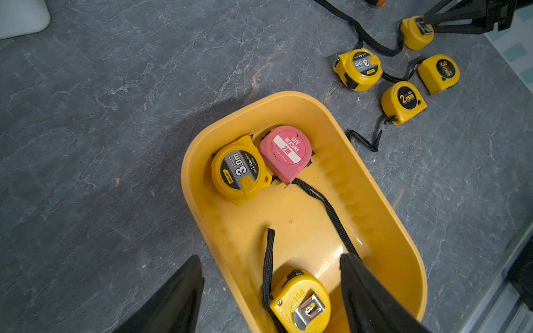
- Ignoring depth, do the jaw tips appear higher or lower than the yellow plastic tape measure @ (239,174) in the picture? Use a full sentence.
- The jaw tips are lower in the picture.
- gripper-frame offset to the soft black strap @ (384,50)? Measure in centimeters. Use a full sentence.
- Shift 20.1 centimeters to the right, 10.3 centimeters up and 30.9 centimeters forward.
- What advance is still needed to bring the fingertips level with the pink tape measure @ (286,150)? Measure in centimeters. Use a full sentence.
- The pink tape measure @ (286,150) lies ahead of the gripper tips, along the gripper axis, by 14.3 centimeters.
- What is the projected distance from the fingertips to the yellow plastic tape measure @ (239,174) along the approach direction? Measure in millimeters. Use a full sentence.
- The axial distance from the jaws to the yellow plastic tape measure @ (239,174) is 108 millimeters.
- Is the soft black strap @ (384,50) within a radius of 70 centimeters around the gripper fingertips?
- yes
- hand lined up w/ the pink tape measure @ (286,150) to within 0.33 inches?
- no
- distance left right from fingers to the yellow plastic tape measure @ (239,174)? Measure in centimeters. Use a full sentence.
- For the fingers to line up with the yellow plastic tape measure @ (239,174), the hand should shift 3.1 centimeters to the left.
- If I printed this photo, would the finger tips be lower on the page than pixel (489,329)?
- No.
